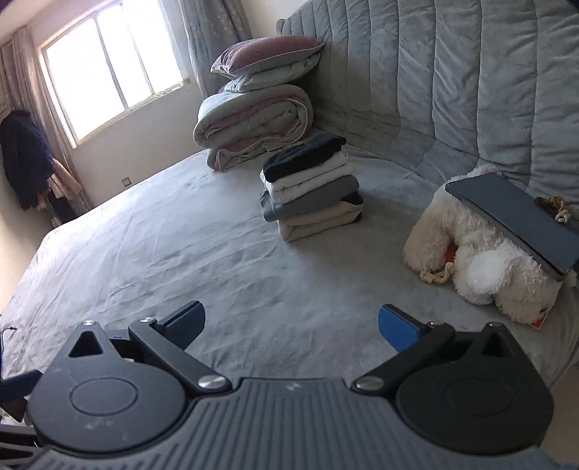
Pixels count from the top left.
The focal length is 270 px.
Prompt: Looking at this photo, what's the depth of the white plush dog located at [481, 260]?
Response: Around 0.292 meters.

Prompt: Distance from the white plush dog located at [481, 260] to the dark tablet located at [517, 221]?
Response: Straight line: 0.080 meters.

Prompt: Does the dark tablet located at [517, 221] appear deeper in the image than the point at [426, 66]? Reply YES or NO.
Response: NO

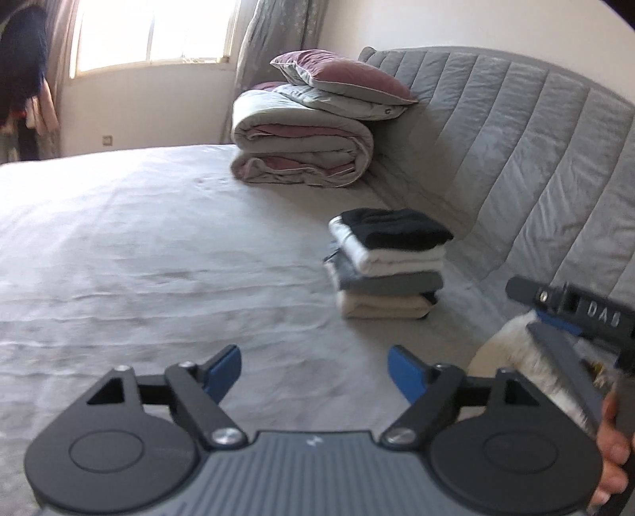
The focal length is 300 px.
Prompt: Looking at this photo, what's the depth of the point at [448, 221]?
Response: Around 0.782 meters.

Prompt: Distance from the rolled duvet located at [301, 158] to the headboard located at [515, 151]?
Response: Straight line: 0.688 meters.

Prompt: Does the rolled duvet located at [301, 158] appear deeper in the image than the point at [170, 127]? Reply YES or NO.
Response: NO

